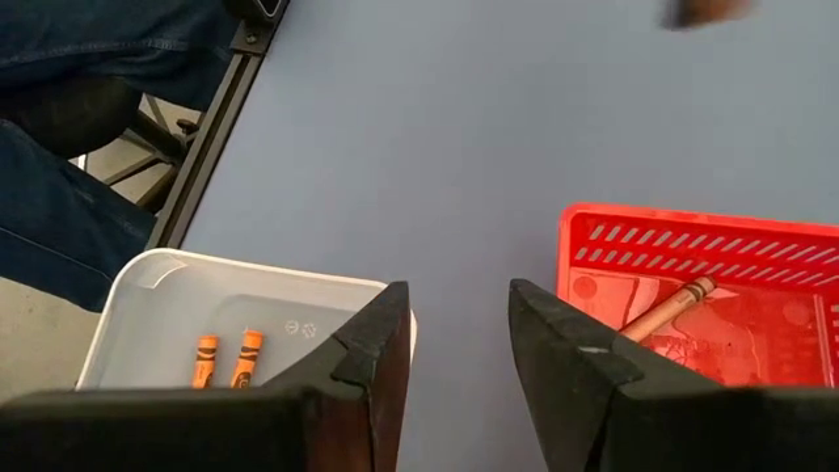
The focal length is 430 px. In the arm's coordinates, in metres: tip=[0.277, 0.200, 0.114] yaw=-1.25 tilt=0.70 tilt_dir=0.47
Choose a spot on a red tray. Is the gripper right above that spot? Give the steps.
Red tray: pixel (755, 338)
Going straight down, the gripper lands at: (465, 344)
Error right in the image ≈ 0.140 m
Error up in the image ≈ 0.002 m
Image right, in the arm's axes = (cos(yaw), sin(yaw)) = (cos(-1.25), sin(-1.25)) = (0.315, -0.949)
Image up, in the arm's axes = (-sin(yaw), cos(yaw)) = (0.949, 0.315)
Move = error right × image right + error up × image up = 0.140 × (0.315, -0.949) + 0.002 × (0.949, 0.315) = (0.046, -0.132) m
Goal = tip + move = (0.277, 0.200) + (0.046, -0.132) = (0.323, 0.068) m
Distance to move = √(0.046² + (-0.132)²) = 0.140 m
Lined up (within 0.02 m)? 0.140 ≥ 0.02, so no
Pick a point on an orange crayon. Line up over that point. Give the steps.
Orange crayon: pixel (245, 365)
Going straight down, the gripper lands at: (465, 344)
Error right in the image ≈ -0.111 m
Error up in the image ≈ -0.011 m
Image right, in the arm's axes = (cos(yaw), sin(yaw)) = (cos(-1.25), sin(-1.25)) = (0.315, -0.949)
Image up, in the arm's axes = (-sin(yaw), cos(yaw)) = (0.949, 0.315)
Move = error right × image right + error up × image up = -0.111 × (0.315, -0.949) + (-0.011) × (0.949, 0.315) = (-0.045, 0.102) m
Goal = tip + move = (0.277, 0.200) + (-0.045, 0.102) = (0.232, 0.302) m
Distance to move = √((-0.045)² + 0.102²) = 0.111 m
Lined up to begin with (within 0.02 m)? 0.111 ≥ 0.02, so no
